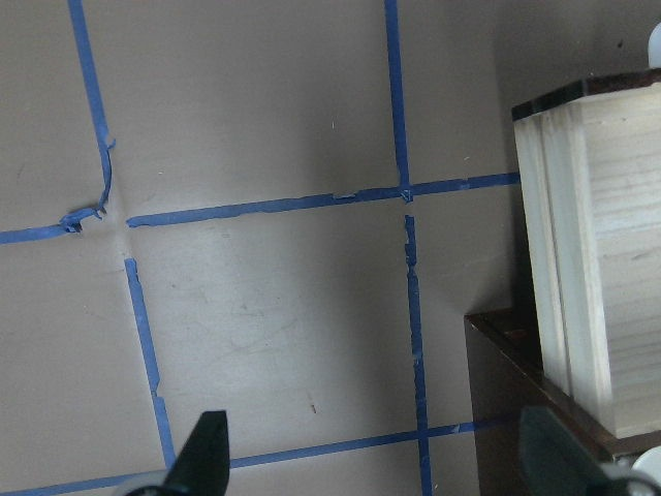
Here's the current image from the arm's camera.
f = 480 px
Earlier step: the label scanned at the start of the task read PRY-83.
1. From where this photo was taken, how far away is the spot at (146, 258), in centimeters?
roughly 40.6cm
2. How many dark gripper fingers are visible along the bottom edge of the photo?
Two
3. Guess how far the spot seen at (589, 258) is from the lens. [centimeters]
roughly 26.9cm
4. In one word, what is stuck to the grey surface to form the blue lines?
Tape
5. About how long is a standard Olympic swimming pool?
50 metres
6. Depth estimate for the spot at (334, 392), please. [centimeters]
roughly 44.8cm
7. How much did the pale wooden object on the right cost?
The photo can't show what the wooden object cost.
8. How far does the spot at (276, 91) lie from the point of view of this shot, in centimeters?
roughly 38.8cm
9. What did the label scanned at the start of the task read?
PRY-83
